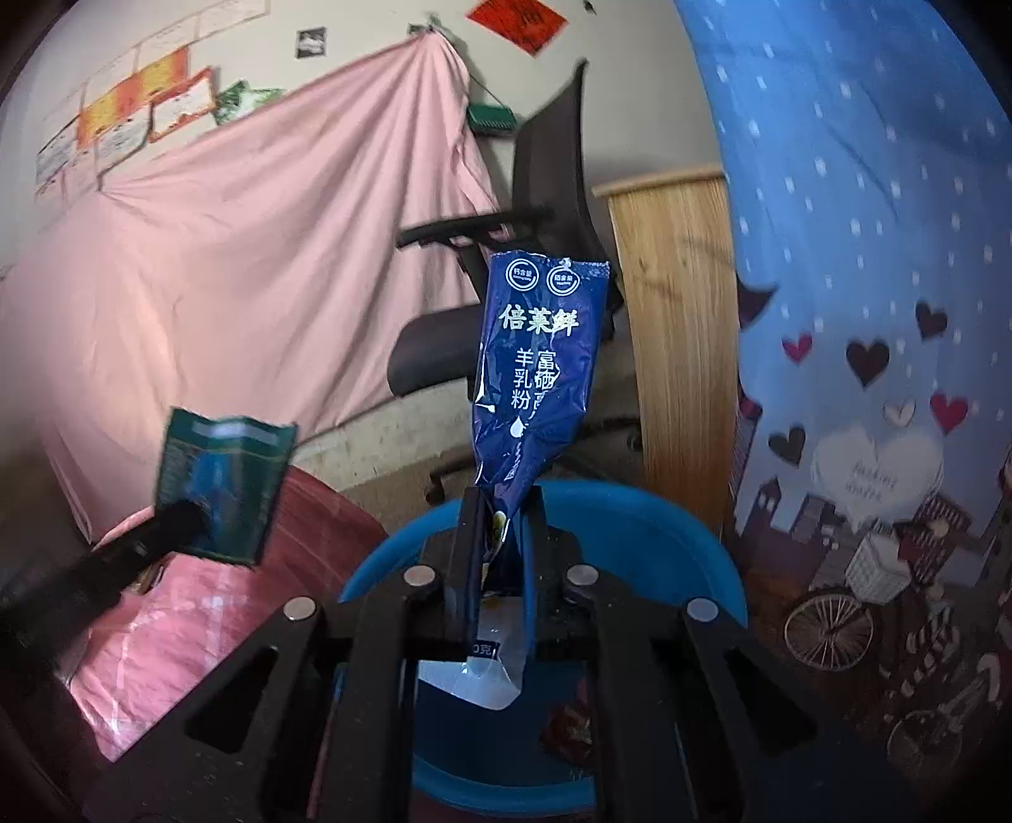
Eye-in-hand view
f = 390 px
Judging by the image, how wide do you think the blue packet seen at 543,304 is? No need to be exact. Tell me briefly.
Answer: Just about 4 cm.
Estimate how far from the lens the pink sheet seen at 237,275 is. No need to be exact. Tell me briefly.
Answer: Around 94 cm.
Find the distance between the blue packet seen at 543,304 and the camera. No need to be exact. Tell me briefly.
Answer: Approximately 12 cm.
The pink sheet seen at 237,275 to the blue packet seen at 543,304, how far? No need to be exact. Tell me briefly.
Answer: Somewhere around 121 cm.
